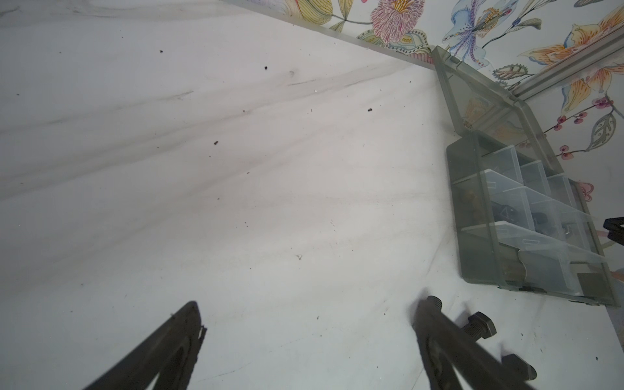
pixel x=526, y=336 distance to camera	301 mm.
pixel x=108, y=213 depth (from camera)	158 mm.
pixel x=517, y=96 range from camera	580 mm.
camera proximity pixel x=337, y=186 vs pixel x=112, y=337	Pixel x=112, y=337.
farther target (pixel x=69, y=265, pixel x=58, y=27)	Pixel x=58, y=27.
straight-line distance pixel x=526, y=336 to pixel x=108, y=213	498 mm.
